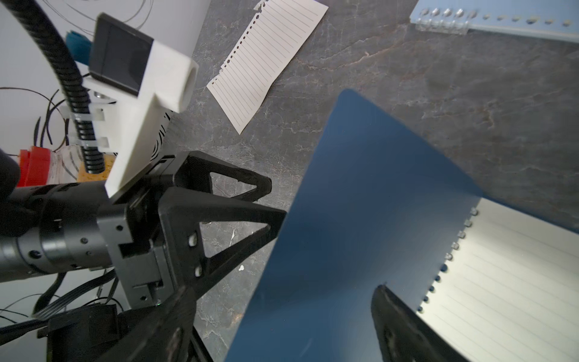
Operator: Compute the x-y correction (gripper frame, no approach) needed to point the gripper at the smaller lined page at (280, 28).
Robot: Left by 8 mm; up by 144 mm.
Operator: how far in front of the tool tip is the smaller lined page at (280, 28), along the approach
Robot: 318 mm.
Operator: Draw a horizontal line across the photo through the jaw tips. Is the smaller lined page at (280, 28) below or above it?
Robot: Above.
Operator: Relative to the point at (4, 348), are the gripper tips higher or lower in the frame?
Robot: Higher.
